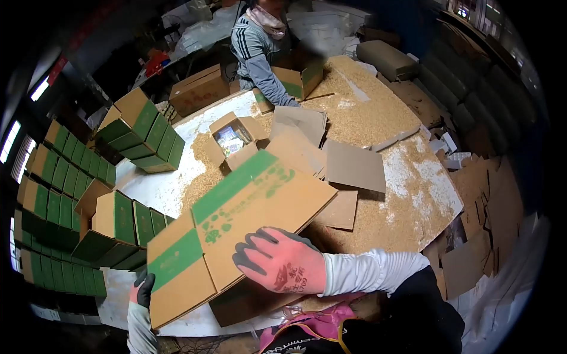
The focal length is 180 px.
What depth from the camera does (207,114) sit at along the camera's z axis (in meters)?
1.050

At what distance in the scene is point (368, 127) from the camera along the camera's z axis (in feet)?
2.378

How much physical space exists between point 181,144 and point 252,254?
0.927 m

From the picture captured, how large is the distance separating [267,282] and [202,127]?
1.009 metres

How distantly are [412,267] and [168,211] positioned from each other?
38.57 inches

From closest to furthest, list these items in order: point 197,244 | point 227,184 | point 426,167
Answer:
1. point 197,244
2. point 227,184
3. point 426,167

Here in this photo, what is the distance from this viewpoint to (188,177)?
0.853 meters

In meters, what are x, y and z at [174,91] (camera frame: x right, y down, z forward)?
(-1.211, -0.954, 1.617)

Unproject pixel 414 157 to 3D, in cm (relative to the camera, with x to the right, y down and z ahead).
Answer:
(63.1, -9.2, 71.6)

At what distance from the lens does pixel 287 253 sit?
0.218 meters

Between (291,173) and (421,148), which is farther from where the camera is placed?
(421,148)

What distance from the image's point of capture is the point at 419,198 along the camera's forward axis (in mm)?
636

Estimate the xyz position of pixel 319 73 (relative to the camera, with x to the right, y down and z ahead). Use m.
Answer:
(0.214, -0.605, 0.932)

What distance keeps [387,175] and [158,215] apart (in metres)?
0.994

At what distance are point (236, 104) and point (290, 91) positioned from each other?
0.349 meters

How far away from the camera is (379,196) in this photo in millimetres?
667

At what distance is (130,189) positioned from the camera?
895 millimetres

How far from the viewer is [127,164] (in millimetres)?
972

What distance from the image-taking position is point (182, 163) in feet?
2.960

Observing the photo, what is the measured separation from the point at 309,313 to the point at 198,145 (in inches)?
36.87

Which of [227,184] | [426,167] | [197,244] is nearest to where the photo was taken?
[197,244]

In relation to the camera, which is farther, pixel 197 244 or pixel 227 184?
pixel 227 184

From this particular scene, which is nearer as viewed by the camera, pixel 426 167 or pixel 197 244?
pixel 197 244
